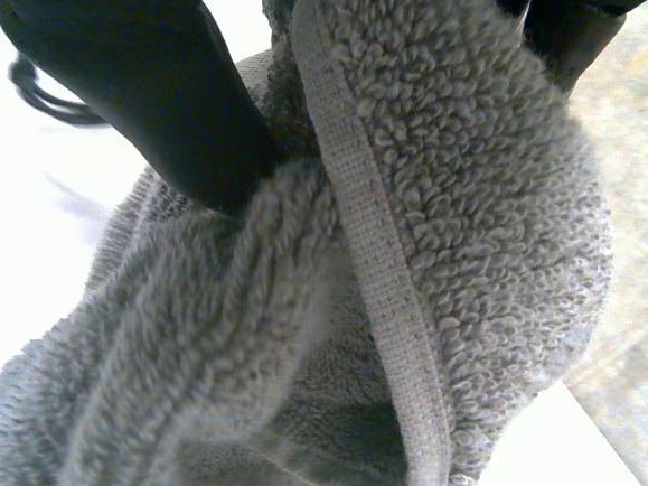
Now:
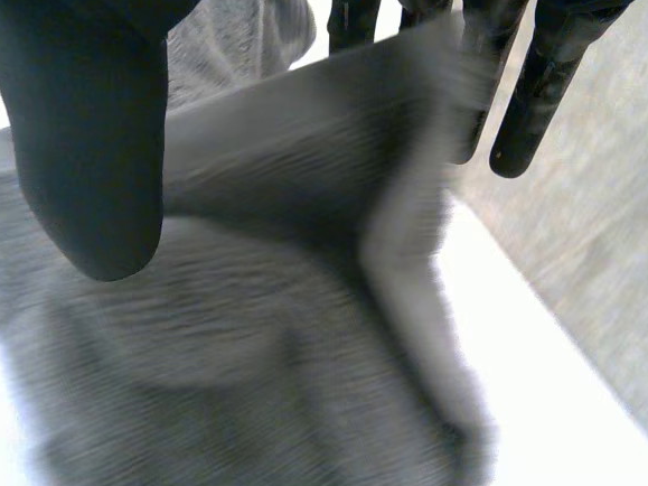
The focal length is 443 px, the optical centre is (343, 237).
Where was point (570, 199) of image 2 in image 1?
[603, 305]
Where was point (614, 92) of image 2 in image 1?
[640, 200]
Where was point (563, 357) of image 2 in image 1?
[608, 478]
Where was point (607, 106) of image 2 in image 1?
[633, 214]
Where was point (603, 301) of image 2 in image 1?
[646, 414]
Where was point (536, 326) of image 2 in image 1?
[578, 443]
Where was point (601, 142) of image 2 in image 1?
[630, 250]
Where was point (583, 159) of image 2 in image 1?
[614, 265]
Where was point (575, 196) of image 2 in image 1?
[609, 302]
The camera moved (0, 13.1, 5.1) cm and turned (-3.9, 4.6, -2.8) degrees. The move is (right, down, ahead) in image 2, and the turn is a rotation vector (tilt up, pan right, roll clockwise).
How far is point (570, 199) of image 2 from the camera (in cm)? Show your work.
Same point in image 1: (603, 305)
Lens distortion: small
With the camera's turn undone = (603, 305) rotated by (3.9, -4.6, 2.8) degrees = (553, 283)
Shift in y = 283 - 199 = 84 px
Pixels from centre = 283 - 237 = 46 px
Depth = (focal length * move down - pixels from centre * move ahead) / shift = (443 * 13.1 - 46 * 5.1) / 84 = (5803.3 - 234.6) / 84 = 5568.7 / 84 = 66.3 cm
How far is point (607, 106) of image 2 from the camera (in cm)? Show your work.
Same point in image 1: (633, 214)
Lens distortion: small
With the camera's turn undone = (633, 214) rotated by (3.9, -4.6, 2.8) degrees = (587, 198)
Shift in y = 198 - 106 = 92 px
Pixels from centre = 198 - 237 = -39 px
Depth = (focal length * move down - pixels from centre * move ahead) / shift = (443 * 13.1 - (-39) * 5.1) / 92 = (5803.3 - (-198.9)) / 92 = 6002.2 / 92 = 65.2 cm
